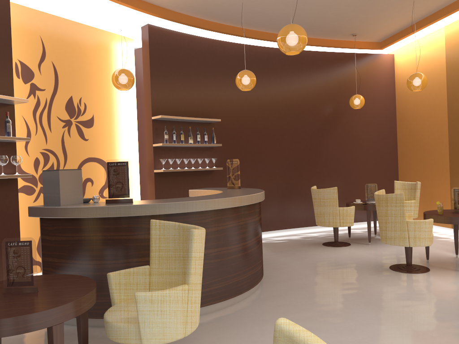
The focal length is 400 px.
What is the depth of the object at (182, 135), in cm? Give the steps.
Endpoints: (181, 126), (182, 143)
Actual size ≈ 29.1 cm
Size in pixels = √((182 - 181)² + (143 - 126)²) = 17 px
Distance = focal length × actual size / size in pixels = 400 × 29.1 / 17 = 684.7 cm
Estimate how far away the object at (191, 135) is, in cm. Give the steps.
Endpoints: (190, 126), (190, 143)
Actual size ≈ 29.6 cm
Size in pixels = 143 - 126 = 17 px
Distance = focal length × actual size / size in pixels = 400 × 29.6 / 17 = 696.5 cm
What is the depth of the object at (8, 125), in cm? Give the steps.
Endpoints: (7, 111), (8, 136)
Actual size ≈ 28.4 cm
Size in pixels = √((8 - 7)² + (136 - 111)²) = 25 px
Distance = focal length × actual size / size in pixels = 400 × 28.4 / 25 = 454.4 cm
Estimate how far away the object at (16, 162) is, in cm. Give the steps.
Endpoints: (11, 156), (18, 174)
Actual size ≈ 22.3 cm
Size in pixels = √((18 - 11)² + (174 - 156)²) = 19 px
Distance = focal length × actual size / size in pixels = 400 × 22.3 / 19 = 469.5 cm
